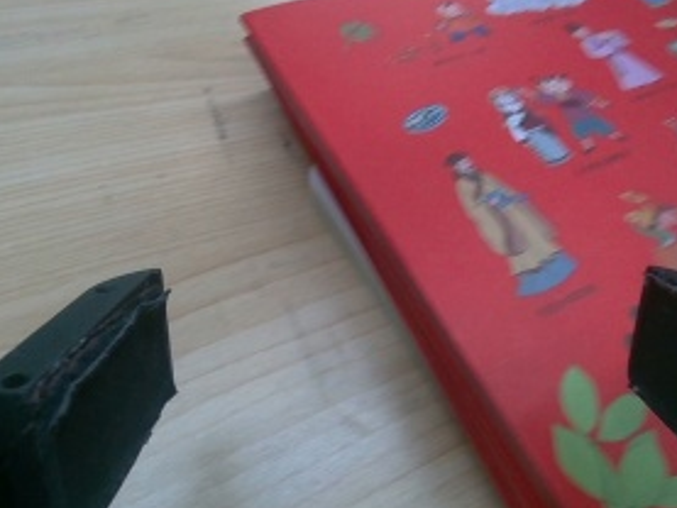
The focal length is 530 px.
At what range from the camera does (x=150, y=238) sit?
6.56 inches

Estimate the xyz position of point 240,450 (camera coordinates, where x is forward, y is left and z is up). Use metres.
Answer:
(0.133, 0.025, -0.050)

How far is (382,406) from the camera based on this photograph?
14.2cm

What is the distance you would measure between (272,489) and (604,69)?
0.166 meters

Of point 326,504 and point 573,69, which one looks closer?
point 326,504

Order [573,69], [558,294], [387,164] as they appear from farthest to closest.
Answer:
[573,69], [387,164], [558,294]

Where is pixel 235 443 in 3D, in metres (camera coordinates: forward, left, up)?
(0.134, 0.026, -0.048)

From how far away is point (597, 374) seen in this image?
0.116 metres

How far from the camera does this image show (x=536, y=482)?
0.106m

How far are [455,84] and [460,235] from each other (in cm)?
5.9

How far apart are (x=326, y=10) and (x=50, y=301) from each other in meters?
0.130

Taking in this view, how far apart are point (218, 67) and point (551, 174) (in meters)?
0.138

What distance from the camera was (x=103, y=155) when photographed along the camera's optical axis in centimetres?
18.4

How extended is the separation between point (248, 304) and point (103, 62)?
125mm

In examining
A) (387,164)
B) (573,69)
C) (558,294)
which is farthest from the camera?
(573,69)

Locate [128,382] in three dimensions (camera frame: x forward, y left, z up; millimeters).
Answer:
(75, 30, -18)

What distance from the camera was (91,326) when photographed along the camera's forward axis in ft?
0.229

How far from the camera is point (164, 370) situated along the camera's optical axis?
0.087 meters

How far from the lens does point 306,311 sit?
157 mm

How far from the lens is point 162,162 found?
0.605ft

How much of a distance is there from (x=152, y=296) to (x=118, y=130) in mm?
129

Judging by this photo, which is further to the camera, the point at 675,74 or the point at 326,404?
the point at 675,74
